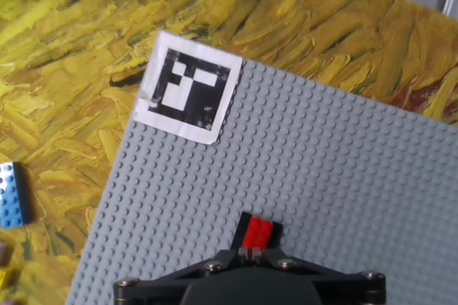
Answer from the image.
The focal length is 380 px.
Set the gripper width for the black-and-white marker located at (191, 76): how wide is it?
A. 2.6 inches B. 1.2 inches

A. 2.6 inches

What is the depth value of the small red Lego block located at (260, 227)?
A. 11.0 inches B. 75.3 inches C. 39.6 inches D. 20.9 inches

A. 11.0 inches

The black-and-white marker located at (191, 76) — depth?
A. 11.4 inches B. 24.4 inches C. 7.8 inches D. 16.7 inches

A. 11.4 inches

